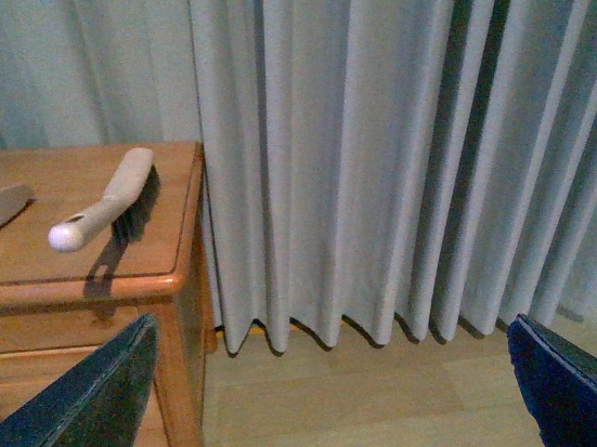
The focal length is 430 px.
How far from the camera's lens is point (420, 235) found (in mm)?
913

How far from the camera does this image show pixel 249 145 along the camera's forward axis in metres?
0.797

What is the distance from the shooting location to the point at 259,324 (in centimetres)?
106.5

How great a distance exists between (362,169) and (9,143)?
62.6cm

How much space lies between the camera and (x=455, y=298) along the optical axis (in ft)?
3.162

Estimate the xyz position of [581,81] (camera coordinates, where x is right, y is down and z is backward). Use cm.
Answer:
(49.5, -24.8, -75.7)

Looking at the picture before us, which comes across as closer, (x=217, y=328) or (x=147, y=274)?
(x=147, y=274)

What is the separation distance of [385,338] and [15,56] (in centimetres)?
90.0

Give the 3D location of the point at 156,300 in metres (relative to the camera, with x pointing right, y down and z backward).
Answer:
(-0.148, 0.081, -0.448)

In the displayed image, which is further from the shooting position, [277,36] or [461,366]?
[461,366]

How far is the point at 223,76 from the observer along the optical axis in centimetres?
70.2

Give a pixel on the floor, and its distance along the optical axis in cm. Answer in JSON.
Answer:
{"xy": [381, 412], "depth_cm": 87.3}

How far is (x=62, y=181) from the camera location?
0.604m

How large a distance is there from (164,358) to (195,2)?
505 mm

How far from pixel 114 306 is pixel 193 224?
0.443ft

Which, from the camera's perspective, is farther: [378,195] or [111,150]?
[378,195]

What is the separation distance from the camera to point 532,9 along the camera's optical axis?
26.71 inches

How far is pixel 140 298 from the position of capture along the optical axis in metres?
0.443
